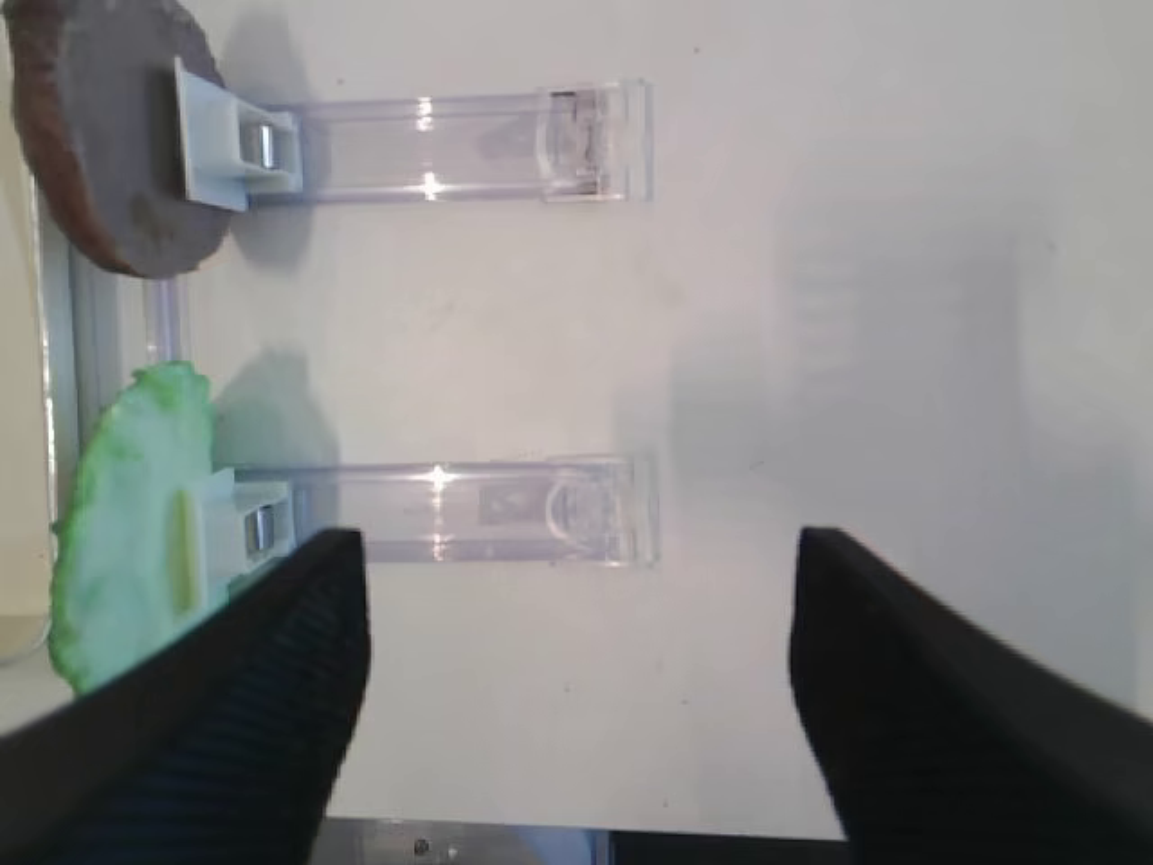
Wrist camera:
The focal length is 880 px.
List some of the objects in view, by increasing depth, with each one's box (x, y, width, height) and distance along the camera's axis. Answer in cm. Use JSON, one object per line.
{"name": "green lettuce leaf", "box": [49, 362, 164, 332], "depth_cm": 23.3}
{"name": "clear plastic holder", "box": [249, 79, 403, 128], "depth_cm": 29.5}
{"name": "clear plastic holder", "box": [236, 456, 422, 110], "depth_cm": 30.6}
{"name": "beige tray", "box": [0, 76, 56, 540], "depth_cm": 32.0}

